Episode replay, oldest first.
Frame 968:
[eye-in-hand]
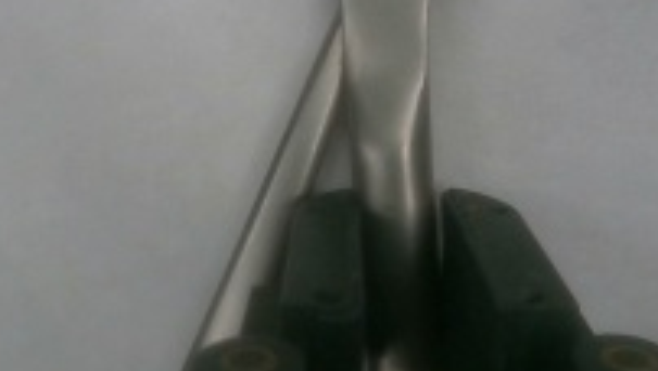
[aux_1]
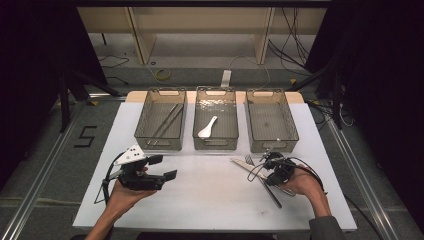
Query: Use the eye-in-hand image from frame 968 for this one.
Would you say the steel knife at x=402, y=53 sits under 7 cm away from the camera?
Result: No.
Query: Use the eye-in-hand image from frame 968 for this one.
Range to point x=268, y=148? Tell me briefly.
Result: The camera is 11 cm from point x=268, y=148.
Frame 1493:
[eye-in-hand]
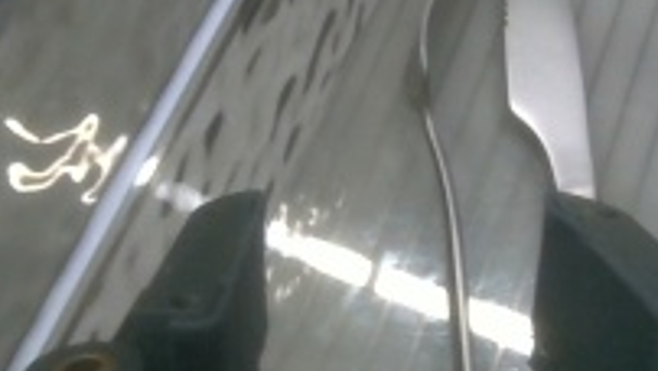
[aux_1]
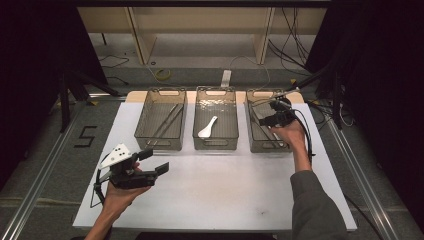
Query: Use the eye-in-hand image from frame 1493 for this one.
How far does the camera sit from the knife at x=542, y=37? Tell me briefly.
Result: Its depth is about 21 cm.
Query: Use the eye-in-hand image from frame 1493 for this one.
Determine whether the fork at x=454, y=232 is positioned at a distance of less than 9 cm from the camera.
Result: No.
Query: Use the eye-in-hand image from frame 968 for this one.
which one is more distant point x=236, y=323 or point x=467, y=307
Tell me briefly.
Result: Point x=236, y=323, I'd say.
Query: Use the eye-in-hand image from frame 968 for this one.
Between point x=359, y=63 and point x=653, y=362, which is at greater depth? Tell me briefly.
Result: The more distant is point x=359, y=63.
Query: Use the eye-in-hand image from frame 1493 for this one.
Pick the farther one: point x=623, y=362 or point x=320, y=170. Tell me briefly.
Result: Probably point x=320, y=170.
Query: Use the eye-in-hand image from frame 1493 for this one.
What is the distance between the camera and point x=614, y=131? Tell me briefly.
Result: Point x=614, y=131 sits about 20 cm away.
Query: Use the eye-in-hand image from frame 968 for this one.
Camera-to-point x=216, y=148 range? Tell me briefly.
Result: 11 cm from the camera.
